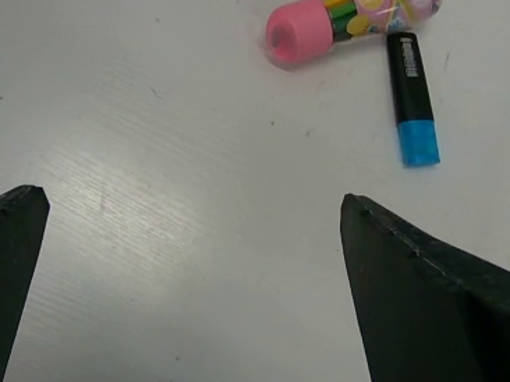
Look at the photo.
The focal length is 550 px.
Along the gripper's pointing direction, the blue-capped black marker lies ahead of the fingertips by 19.1 centimeters.
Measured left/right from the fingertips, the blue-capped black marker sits 15.4 centimeters right.
